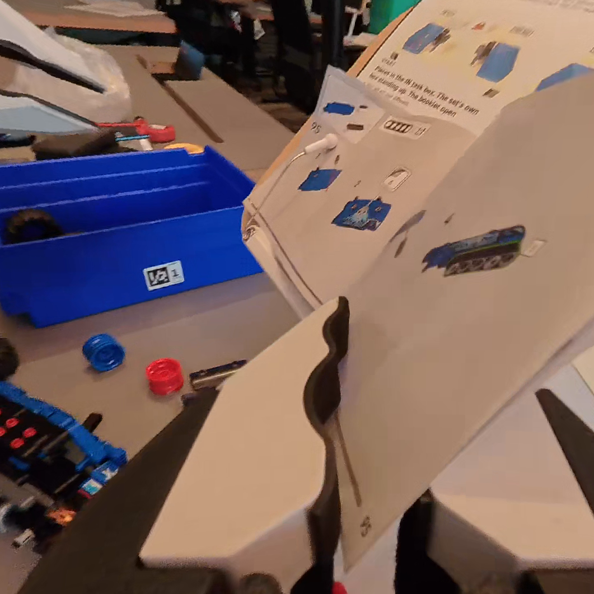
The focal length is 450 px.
<question>What's the depth of the spot at pixel (456, 351) in this frame? Round it.</question>
<answer>3 inches</answer>
<question>Estimate the distance between the camera and the red wheel at (164, 375). Round it.</question>
<answer>18 inches</answer>
<question>what's the real distance the red wheel at (164, 375) to the blue bin at (114, 236)
Round it.</question>
<answer>6 inches</answer>
<question>Quick one: depth of the blue wheel at (103, 351)? Round it.</question>
<answer>19 inches</answer>
<question>Depth of the blue bin at (114, 236) from the viewer? Round it.</question>
<answer>20 inches</answer>
